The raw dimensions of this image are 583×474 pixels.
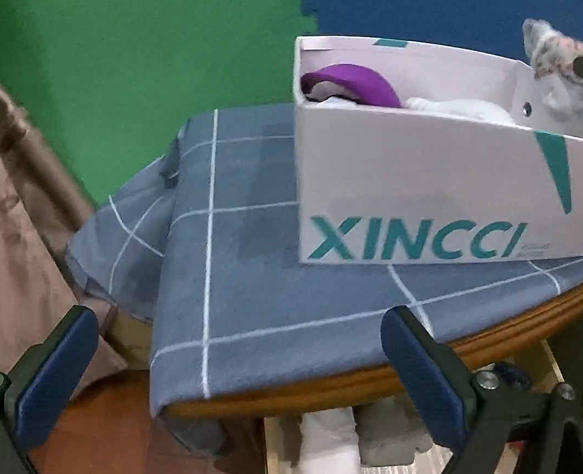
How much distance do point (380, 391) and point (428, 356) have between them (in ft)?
0.372

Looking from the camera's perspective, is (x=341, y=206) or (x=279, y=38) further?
(x=279, y=38)

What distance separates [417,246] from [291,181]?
0.138 m

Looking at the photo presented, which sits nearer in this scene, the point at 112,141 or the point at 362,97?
the point at 362,97

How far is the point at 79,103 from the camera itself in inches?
18.50

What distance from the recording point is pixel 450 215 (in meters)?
0.200

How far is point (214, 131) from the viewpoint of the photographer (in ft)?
1.274

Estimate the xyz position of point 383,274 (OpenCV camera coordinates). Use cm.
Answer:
(6.4, 2.6, 22.7)

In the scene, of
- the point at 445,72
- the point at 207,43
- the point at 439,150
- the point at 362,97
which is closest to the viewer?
the point at 439,150

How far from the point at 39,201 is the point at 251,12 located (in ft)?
1.695

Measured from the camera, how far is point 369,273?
0.227 meters

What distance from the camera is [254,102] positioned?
51.3 cm

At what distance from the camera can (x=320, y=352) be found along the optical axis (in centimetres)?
17.6

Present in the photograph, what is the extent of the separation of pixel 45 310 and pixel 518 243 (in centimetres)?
63.5

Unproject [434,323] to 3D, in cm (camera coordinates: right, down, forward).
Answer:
(8.6, 5.2, 18.4)

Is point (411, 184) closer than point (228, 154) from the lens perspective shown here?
Yes

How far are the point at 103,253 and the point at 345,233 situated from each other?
0.393 m

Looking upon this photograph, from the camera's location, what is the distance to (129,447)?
20.41 inches

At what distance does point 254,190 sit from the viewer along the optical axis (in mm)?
299

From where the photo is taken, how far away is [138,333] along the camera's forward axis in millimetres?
535

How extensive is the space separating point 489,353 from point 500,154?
127 mm

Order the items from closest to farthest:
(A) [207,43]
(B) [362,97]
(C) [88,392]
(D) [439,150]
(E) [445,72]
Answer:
1. (D) [439,150]
2. (B) [362,97]
3. (E) [445,72]
4. (A) [207,43]
5. (C) [88,392]

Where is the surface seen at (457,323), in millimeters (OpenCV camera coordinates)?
(103, 54, 184)
